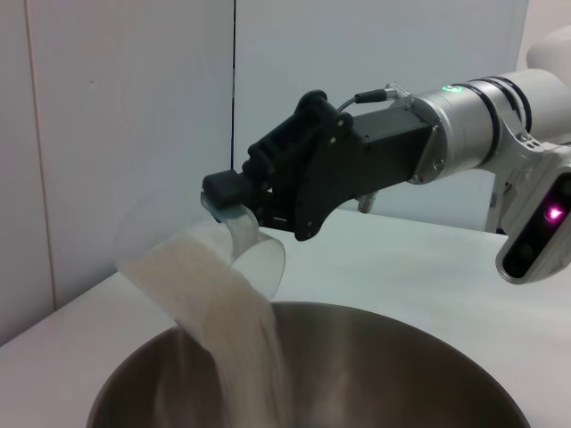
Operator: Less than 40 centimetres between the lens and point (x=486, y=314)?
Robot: no
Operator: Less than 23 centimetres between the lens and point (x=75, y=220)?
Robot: no
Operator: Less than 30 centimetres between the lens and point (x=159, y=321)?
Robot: no
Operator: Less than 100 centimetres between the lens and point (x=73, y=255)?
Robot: yes
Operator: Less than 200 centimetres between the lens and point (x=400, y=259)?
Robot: yes
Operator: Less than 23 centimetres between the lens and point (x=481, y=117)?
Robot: no
